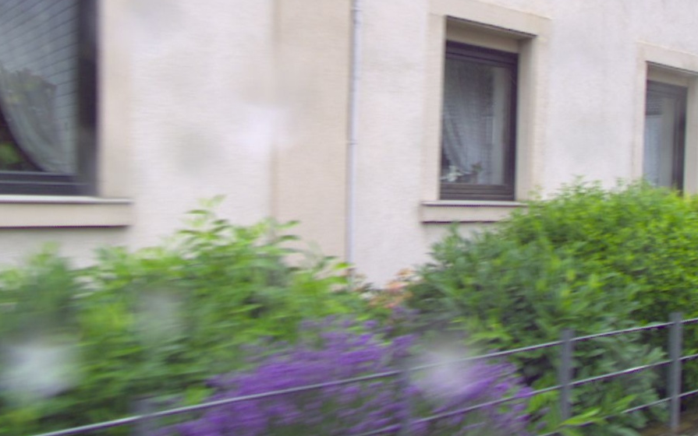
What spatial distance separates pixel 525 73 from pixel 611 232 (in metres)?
2.49

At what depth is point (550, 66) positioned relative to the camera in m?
6.65

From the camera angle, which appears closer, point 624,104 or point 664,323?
point 664,323

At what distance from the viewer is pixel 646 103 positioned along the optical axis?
28.0ft

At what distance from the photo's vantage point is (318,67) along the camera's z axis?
5.17 metres

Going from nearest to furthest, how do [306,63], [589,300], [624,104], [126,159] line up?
[589,300] < [126,159] < [306,63] < [624,104]

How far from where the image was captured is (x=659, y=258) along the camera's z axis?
424 centimetres

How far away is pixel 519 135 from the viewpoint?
6.61 m

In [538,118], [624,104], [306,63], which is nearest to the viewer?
[306,63]

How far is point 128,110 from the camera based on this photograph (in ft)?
14.5

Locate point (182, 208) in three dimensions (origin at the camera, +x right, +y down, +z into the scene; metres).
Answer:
(-0.99, -0.06, 4.64)

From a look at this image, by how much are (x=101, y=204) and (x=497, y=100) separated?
3908mm

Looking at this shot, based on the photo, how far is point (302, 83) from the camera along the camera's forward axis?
5091mm

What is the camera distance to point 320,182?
5.20 metres

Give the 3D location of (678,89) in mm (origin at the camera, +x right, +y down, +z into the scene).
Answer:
(3481, -1299, 8194)

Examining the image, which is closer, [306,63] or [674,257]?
[674,257]

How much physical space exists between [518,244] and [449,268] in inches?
23.3

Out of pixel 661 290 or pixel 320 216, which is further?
pixel 320 216

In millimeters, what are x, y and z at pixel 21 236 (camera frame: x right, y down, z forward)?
(-1708, 94, 4043)

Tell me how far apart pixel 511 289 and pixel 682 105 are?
18.1 feet

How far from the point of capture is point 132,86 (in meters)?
4.43

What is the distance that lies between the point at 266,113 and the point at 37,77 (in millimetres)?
1377

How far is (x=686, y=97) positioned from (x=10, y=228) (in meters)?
7.03
